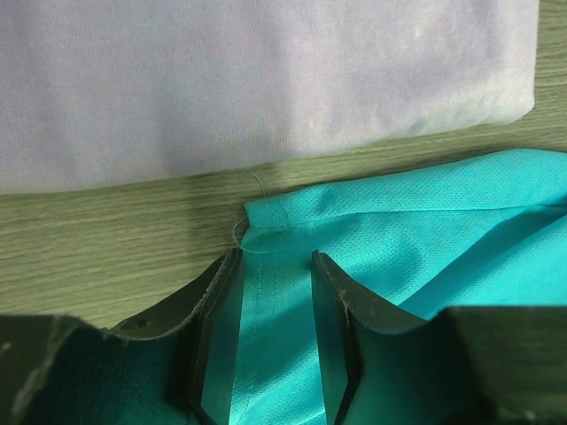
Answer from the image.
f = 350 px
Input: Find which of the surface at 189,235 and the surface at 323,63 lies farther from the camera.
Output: The surface at 189,235.
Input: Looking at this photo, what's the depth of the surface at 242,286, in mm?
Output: Approximately 146 mm.
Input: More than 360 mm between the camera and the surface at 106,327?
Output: No.
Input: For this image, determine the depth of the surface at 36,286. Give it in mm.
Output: Approximately 141 mm.
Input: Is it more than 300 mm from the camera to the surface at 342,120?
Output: No.
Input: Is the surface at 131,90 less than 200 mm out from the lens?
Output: Yes.
